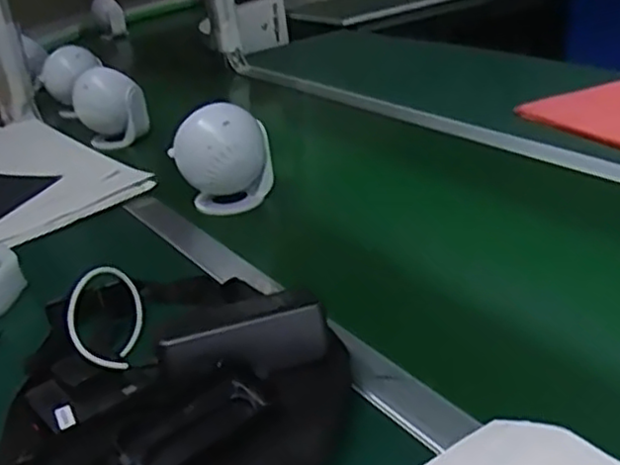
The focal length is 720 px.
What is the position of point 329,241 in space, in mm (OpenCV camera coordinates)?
(51, 24, 1862)

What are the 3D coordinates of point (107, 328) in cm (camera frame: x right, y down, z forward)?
(-18.0, 8.6, 62.8)

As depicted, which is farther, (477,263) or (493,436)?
(477,263)

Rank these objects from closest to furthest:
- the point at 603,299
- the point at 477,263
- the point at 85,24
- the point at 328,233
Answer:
the point at 603,299 → the point at 477,263 → the point at 328,233 → the point at 85,24

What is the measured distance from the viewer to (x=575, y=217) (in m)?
1.348

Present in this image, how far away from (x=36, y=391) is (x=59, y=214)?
0.417 metres

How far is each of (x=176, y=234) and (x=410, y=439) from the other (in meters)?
0.503

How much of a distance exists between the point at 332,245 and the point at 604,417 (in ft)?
2.546

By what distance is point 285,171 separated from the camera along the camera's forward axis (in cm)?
179.1

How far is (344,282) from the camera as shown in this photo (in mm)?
1869

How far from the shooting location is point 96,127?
4.049 feet

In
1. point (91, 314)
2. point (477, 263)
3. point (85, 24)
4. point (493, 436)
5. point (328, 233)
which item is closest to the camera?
point (493, 436)

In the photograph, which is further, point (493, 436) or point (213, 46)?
point (213, 46)

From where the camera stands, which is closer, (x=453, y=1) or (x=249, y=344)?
(x=249, y=344)

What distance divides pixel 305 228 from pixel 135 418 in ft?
4.479

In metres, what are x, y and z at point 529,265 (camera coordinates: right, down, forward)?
(0.429, 0.065, 1.422)

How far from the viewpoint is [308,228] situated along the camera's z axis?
1.831 metres

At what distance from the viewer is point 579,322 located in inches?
54.25

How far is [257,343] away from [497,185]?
3.500 feet

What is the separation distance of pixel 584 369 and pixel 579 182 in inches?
13.94

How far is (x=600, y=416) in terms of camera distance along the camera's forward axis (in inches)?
53.51

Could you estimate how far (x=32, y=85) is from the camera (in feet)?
4.651

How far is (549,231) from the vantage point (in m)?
1.389
